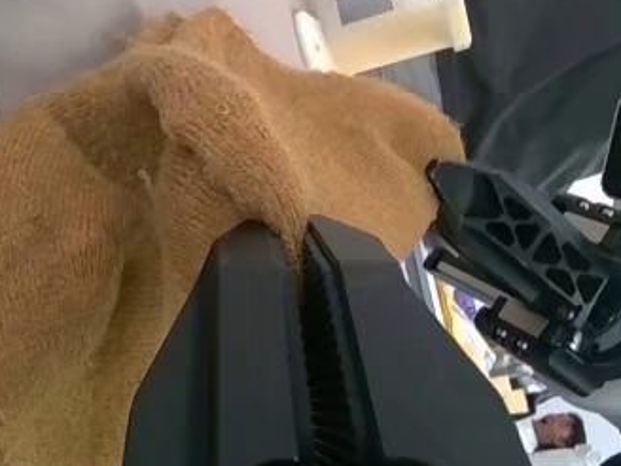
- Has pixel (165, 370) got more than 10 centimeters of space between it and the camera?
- Nope
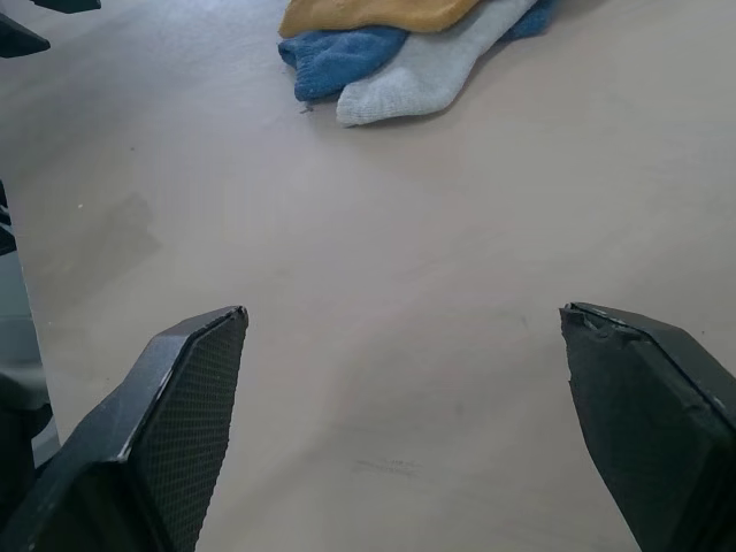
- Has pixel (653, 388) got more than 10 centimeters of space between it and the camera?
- Nope
